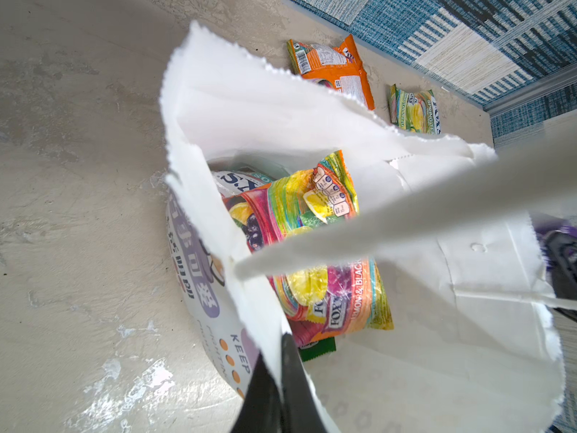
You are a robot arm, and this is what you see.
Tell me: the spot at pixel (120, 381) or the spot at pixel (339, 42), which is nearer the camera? The spot at pixel (120, 381)
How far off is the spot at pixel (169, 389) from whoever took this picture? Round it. 11 in
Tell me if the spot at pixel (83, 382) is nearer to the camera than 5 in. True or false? False
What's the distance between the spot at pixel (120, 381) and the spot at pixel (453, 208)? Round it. 13 in
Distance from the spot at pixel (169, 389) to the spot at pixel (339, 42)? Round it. 24 in
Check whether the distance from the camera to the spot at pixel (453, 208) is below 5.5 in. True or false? True
